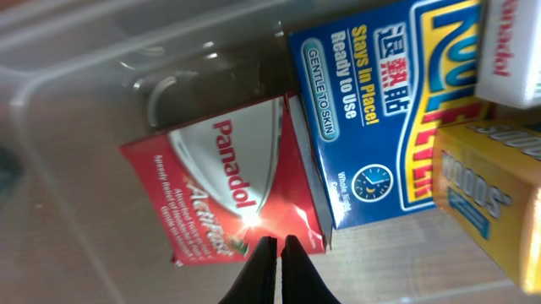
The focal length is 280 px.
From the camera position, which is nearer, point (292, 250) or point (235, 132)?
point (292, 250)

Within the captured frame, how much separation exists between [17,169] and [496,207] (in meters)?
0.251

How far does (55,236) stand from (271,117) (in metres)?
0.186

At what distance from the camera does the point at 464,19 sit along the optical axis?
0.107 metres

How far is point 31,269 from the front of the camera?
0.199m

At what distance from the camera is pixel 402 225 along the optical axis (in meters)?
0.176

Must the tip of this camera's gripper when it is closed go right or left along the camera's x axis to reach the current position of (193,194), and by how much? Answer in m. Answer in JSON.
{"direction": "left", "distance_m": 0.034}

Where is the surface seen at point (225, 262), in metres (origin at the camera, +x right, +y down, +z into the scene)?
(-0.023, 0.054, 0.134)

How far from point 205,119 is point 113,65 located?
0.076 meters

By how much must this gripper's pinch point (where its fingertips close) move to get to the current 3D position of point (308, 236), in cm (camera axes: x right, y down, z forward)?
(1.7, 0.4, 2.5)

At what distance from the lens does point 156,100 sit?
0.154 meters

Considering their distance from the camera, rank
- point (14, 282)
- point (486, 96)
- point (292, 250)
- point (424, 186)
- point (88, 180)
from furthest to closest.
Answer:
point (14, 282) > point (88, 180) > point (424, 186) > point (486, 96) > point (292, 250)

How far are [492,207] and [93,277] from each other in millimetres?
245

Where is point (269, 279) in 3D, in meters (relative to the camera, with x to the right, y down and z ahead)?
(-0.001, 0.031, 0.065)

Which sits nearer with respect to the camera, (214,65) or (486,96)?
(486,96)

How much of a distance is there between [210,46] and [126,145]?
0.215ft

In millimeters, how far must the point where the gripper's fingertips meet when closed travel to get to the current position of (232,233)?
34

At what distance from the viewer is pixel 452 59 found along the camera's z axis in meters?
0.113

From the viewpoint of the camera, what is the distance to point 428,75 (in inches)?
4.53

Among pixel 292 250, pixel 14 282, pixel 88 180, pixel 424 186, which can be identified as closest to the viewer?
pixel 292 250

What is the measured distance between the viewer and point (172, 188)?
0.122 m

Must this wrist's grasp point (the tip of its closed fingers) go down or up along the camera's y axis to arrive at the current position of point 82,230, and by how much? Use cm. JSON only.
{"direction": "down", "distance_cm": 2.0}

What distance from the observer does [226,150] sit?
0.113 meters

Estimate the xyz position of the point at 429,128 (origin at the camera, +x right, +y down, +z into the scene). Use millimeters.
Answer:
(71, -11, 124)

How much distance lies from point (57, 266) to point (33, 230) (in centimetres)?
3.2

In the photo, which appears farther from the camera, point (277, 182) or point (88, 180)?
point (88, 180)

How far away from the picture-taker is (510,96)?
9.7 centimetres
